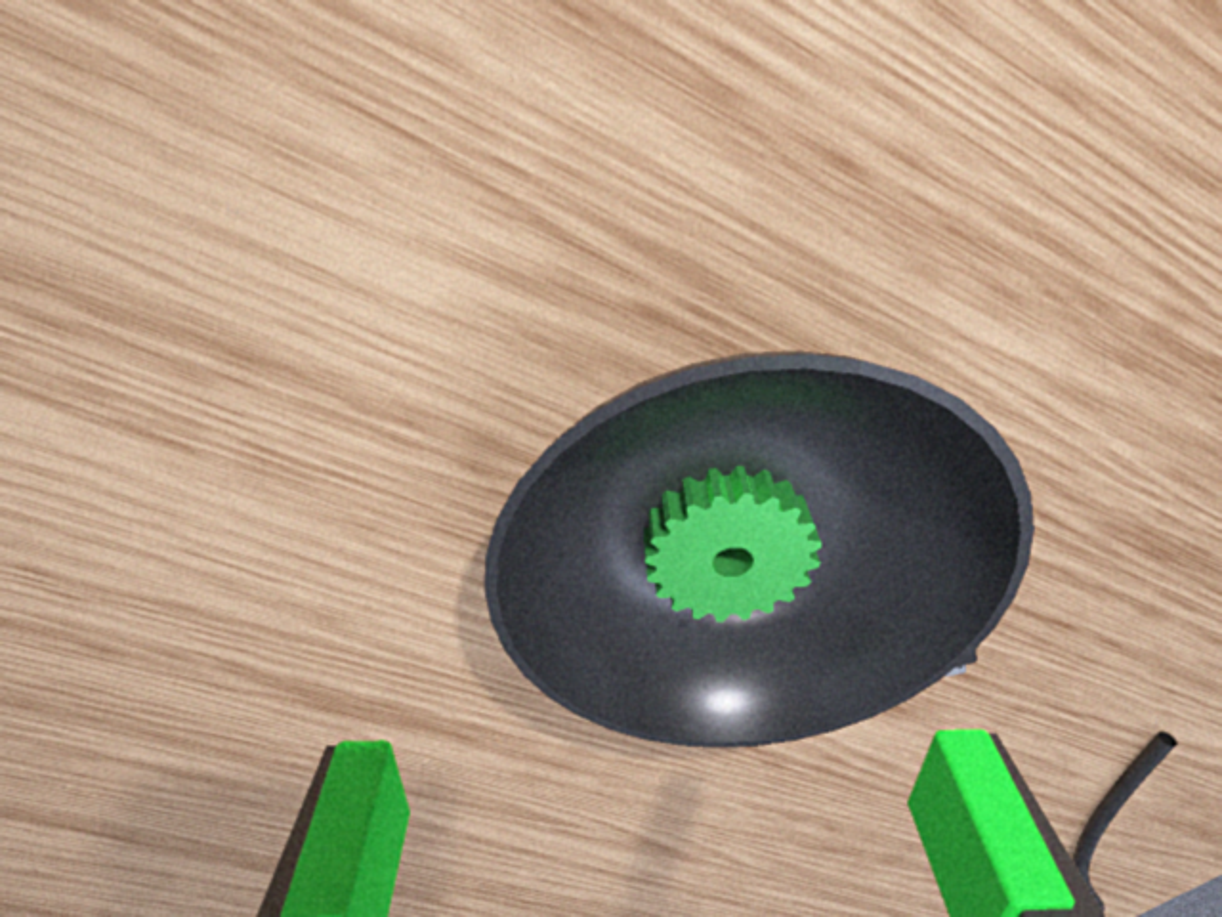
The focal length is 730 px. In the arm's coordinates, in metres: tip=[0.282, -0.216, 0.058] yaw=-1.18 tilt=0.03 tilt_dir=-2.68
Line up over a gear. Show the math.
Gear: at (726, 524)
Spot straight below the gripper: (636, 472)
Error right in the picture ≈ 0.023 m
Error up in the picture ≈ -0.008 m
Picture right, in the arm's axes = (cos(yaw), sin(yaw)) = (cos(-1.18), sin(-1.18)) = (0.381, -0.925)
Picture up, in the arm's axes = (-sin(yaw), cos(yaw)) = (0.925, 0.381)
Move = error right × picture right + error up × picture up = 0.023 × (0.381, -0.925) + (-0.008) × (0.925, 0.381) = (0.001, -0.024) m
Goal = tip + move = (0.282, -0.216) + (0.001, -0.024) = (0.283, -0.240) m
Length of the move = √(0.001² + (-0.024)²) = 0.024 m
Already lined up (within 0.02 m)? 0.024 ≥ 0.02, so no
